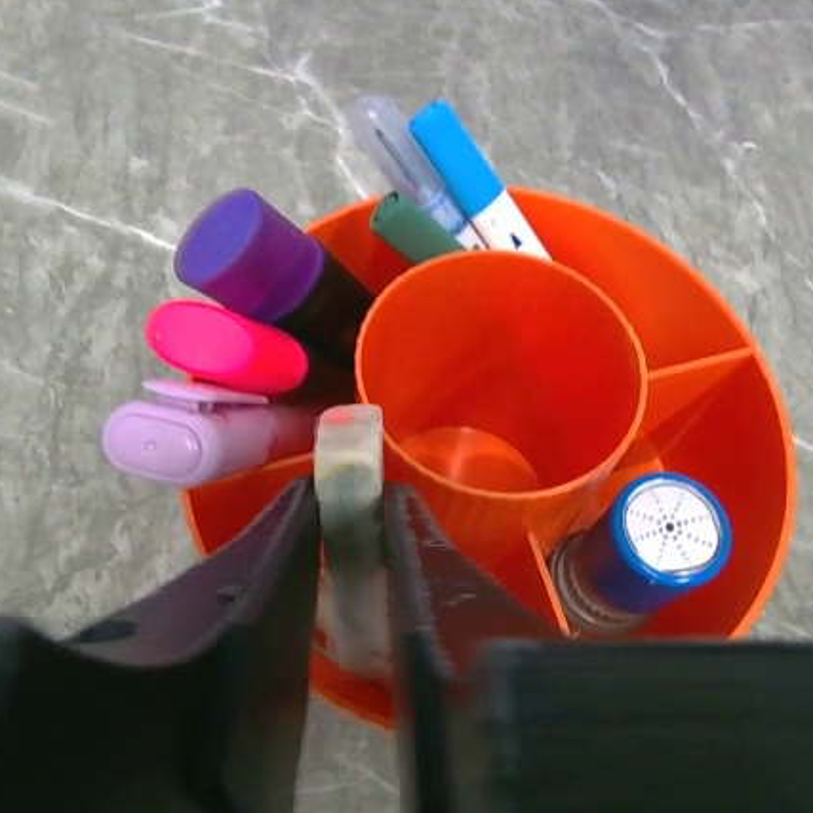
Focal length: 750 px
how much distance between gripper fingers and the blue marker at pixel (480,193)
[centimetres] Round it. Don't use digits. nine centimetres
